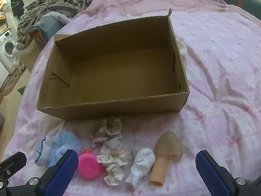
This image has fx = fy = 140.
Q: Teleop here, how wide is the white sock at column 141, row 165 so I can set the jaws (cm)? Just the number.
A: 2.5
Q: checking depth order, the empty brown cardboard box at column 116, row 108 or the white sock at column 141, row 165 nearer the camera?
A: white sock
